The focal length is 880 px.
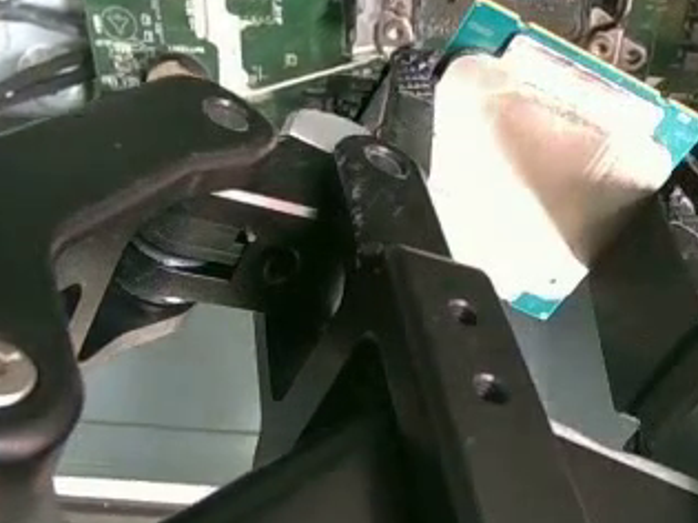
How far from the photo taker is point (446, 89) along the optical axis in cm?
13.2

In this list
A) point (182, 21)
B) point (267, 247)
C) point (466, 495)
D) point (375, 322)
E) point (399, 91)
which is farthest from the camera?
point (182, 21)

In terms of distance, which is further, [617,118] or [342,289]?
[617,118]

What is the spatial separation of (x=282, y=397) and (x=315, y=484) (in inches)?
1.32

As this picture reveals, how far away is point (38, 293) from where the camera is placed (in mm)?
73

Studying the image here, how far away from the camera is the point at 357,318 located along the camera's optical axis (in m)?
0.09

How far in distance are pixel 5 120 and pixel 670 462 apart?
32.1 cm

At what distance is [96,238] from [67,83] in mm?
277

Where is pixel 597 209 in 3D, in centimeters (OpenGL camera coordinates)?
(4.0, 0.8, -14.0)

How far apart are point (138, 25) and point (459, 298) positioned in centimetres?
25.5

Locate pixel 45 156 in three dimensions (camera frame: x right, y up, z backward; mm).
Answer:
(-28, 10, -87)

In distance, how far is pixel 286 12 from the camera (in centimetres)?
30.3

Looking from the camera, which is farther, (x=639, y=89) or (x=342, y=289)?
(x=639, y=89)

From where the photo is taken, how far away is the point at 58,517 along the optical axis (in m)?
0.07

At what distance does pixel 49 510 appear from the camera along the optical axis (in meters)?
0.07

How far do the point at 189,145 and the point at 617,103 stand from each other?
6.8 cm

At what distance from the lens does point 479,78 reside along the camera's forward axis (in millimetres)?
128

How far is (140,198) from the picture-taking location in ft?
0.29

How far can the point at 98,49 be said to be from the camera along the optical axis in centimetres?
32.2

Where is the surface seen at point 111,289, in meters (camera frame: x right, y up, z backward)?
(-0.026, -0.003, -0.104)

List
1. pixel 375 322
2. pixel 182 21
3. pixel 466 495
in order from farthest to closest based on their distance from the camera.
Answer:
pixel 182 21 > pixel 375 322 > pixel 466 495

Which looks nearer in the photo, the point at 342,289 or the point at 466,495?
the point at 466,495

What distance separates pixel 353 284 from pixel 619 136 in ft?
0.19
